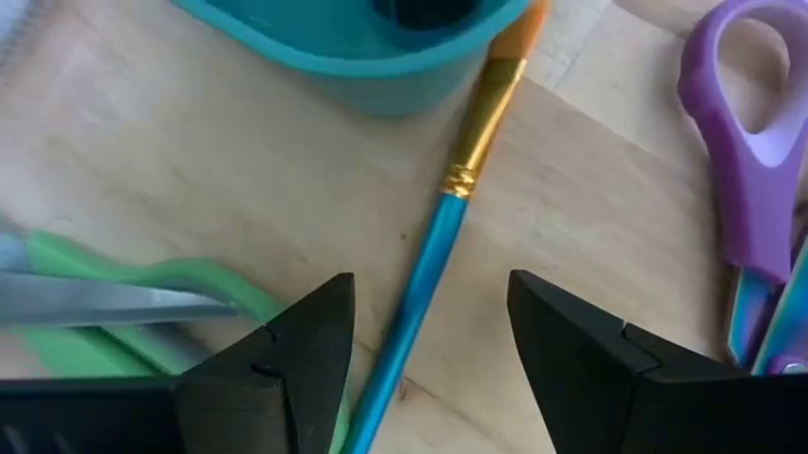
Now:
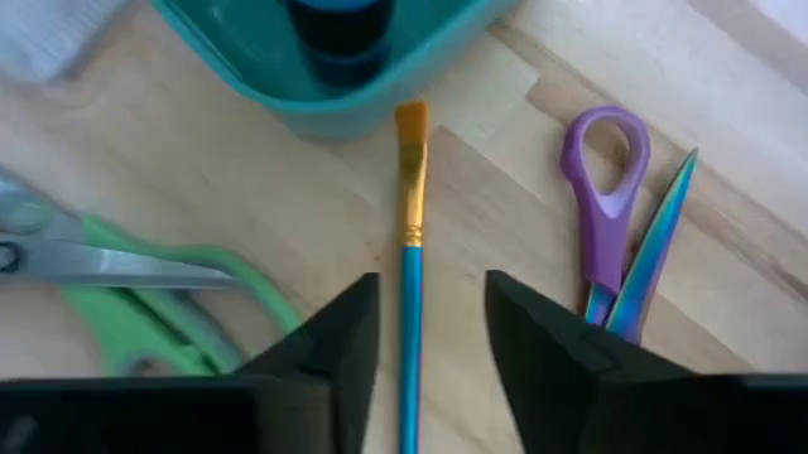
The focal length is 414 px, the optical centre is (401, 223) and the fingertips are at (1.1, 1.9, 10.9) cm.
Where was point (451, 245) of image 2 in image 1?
[517, 228]
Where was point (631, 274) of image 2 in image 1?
[805, 249]
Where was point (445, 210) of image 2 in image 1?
[506, 180]
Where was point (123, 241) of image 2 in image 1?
[78, 263]
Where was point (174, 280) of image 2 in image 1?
[135, 312]
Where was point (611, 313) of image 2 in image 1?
[776, 311]
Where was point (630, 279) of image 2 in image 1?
[804, 257]
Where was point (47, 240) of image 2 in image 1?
out of view
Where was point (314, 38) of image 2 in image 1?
out of view
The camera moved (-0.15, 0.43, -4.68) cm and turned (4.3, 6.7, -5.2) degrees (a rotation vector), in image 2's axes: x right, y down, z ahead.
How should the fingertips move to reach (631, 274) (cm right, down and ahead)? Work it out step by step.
In image 1: (805, 249)
Lens distortion: small
Without the rotation = (805, 249) rotated by (-4.3, -6.7, 5.2) degrees = (718, 308)
Shift in x = 718 - 631 = 87 px
Pixels from centre = 718 - 401 = 317 px
Depth = (focal length × move right - pixels from centre × move ahead) / shift = (414 × (-0.15) - 317 × (-4.68)) / 87 = (-62.1 - (-1483.56)) / 87 = 1421.46 / 87 = 16.3 cm
Right of the camera = (x - centre x) × depth / focal length = (631 - 401) × 16.3 / 414 = 9.1 cm
Down from the camera = (y - centre y) × depth / focal length = (274 - 223) × 16.3 / 414 = 2.0 cm
Offset = (right, down, depth) - fingertips = (9.1, 2.0, 16.3) - (1.1, 1.9, 10.9) = (8.0, 0.1, 5.4) cm
Between the fingers? no
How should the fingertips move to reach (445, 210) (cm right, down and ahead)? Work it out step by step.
In image 1: (506, 180)
Lens distortion: small
Without the rotation = (506, 180) rotated by (-4.3, -6.7, 5.2) degrees = (457, 219)
Shift in x = 457 - 445 = 12 px
Pixels from centre = 457 - 401 = 56 px
Depth = (focal length × move right - pixels from centre × move ahead) / shift = (414 × (-0.15) - 56 × (-4.68)) / 12 = (-62.1 - (-262.08)) / 12 = 199.98 / 12 = 16.7 cm
Right of the camera = (x - centre x) × depth / focal length = (445 - 401) × 16.7 / 414 = 1.8 cm
Down from the camera = (y - centre y) × depth / focal length = (210 - 223) × 16.7 / 414 = -0.5 cm
Offset = (right, down, depth) - fingertips = (1.8, -0.5, 16.7) - (1.1, 1.9, 10.9) = (0.7, -2.4, 5.8) cm
Between the fingers? no
